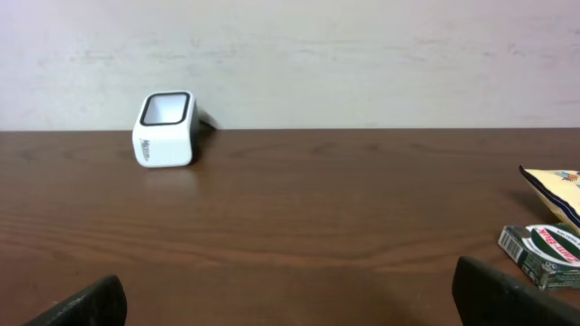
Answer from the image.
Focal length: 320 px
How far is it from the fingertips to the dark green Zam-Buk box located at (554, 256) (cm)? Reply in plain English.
The gap from the gripper tips to the dark green Zam-Buk box located at (554, 256) is around 31.2 centimetres.

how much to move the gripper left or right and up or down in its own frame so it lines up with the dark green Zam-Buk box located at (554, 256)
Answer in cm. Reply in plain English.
The alignment correction needed for the dark green Zam-Buk box located at (554, 256) in gripper coordinates is 24.4 centimetres to the right and 11.1 centimetres down.

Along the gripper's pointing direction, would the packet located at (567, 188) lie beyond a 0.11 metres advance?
Yes.

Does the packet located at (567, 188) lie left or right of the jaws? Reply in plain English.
With respect to the fingers, the packet located at (567, 188) is located on the right.

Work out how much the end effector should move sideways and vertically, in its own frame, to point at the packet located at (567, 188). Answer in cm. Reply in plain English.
The alignment correction needed for the packet located at (567, 188) in gripper coordinates is 30.1 centimetres to the right and 7.8 centimetres down.

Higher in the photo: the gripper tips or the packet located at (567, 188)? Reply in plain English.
In the photo, the packet located at (567, 188) appears higher than the gripper tips.

